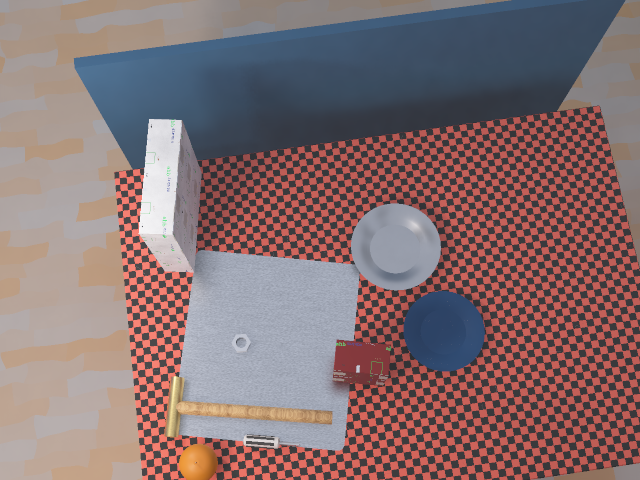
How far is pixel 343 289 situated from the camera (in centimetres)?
180.5

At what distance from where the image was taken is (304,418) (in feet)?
5.628

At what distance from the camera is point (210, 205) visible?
1.851 metres

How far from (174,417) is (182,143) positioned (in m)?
0.507

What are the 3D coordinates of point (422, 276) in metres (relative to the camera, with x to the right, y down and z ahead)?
(0.198, 0.071, 1.793)

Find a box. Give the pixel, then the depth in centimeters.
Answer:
[170,196], 156.6 centimeters

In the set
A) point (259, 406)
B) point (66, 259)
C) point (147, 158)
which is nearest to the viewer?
point (147, 158)

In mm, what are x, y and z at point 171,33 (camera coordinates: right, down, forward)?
(-422, -587, 2636)

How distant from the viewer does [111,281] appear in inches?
96.21

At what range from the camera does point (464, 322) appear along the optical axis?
5.851 feet

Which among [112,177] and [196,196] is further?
[112,177]

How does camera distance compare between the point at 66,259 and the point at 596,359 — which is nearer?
the point at 596,359

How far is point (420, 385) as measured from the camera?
1756 mm

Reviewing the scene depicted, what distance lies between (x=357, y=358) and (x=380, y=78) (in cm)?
61.7

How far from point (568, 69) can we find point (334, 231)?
63.8 cm

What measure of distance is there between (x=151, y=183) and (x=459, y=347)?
66.0cm

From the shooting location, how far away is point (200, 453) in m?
1.663

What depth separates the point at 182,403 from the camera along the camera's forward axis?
5.653 feet
